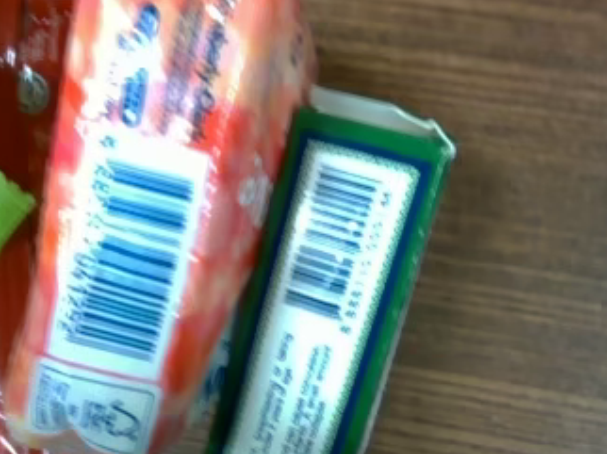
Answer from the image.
Q: If this image were mirrored left-to-right, would the white barcode label seen at (125, 266) then be to the right or left of the green packet seen at (368, 153)?
(A) right
(B) left
A: A
Q: If one arm comes in from the left edge of the photo and another from the right, which arm is nearer to the white barcode label seen at (125, 266), right or left?
(A) right
(B) left
A: B
